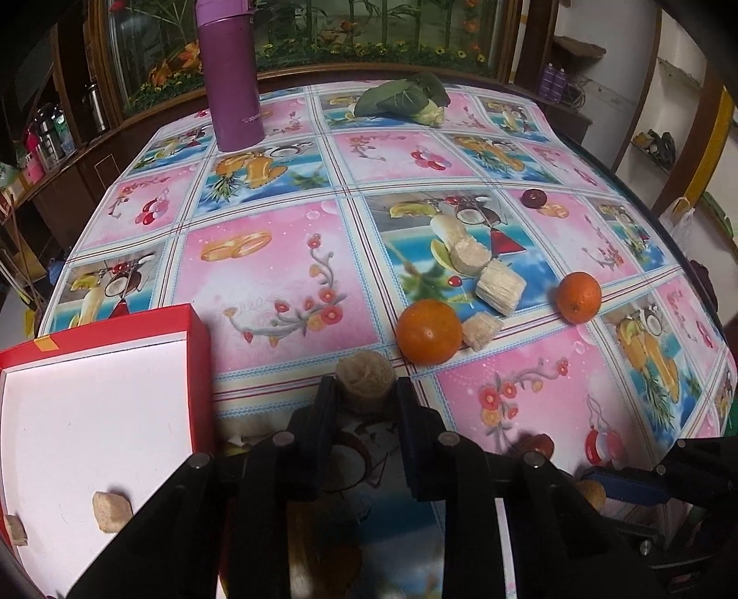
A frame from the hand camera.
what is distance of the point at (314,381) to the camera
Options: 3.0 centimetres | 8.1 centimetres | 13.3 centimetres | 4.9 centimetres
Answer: 13.3 centimetres
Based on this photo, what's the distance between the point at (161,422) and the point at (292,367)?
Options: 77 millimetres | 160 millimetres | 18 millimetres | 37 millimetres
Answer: 77 millimetres
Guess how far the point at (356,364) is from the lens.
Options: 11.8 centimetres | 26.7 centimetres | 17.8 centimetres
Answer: 11.8 centimetres
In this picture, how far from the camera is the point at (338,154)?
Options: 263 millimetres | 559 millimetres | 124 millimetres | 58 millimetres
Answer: 263 millimetres
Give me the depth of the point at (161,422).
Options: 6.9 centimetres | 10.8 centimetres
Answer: 10.8 centimetres
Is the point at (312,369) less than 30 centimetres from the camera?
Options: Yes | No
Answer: Yes
